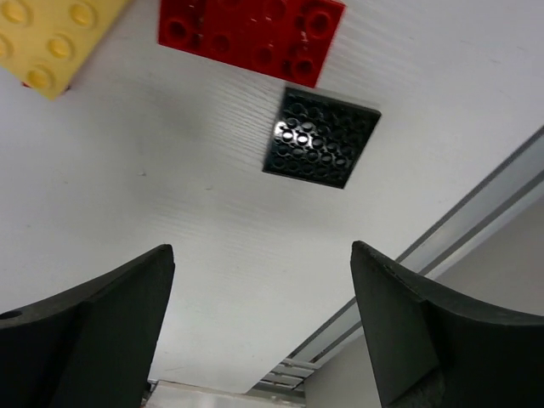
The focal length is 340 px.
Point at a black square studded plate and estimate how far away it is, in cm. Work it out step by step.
Position in the image: (321, 132)
Edges: (274, 128), (361, 152)
Size in the image = √((361 - 274)² + (152 - 128)²) = 90 px
Physical size ≈ 4.9 cm
Distance from the camera = focal length · physical size / size in the image = 340 · 4.9 / 90 = 18.5 cm
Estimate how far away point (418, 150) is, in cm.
18.1
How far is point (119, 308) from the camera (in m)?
0.096
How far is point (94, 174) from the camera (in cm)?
19.4
